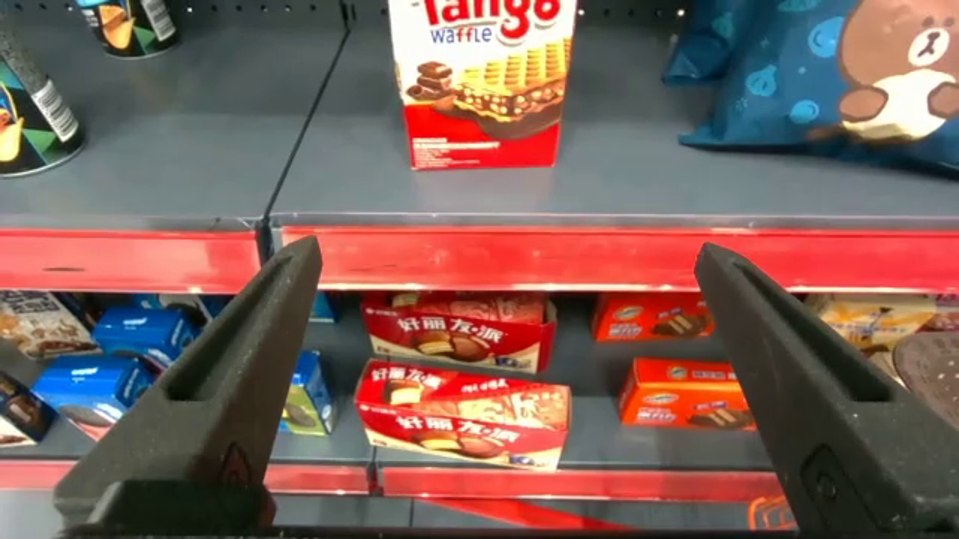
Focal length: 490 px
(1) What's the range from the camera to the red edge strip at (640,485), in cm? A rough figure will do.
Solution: 61 cm
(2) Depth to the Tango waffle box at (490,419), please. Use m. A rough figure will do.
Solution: 0.53 m
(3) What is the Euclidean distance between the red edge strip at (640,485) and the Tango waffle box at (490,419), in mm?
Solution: 239 mm
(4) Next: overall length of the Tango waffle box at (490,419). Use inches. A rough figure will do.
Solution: 9 in
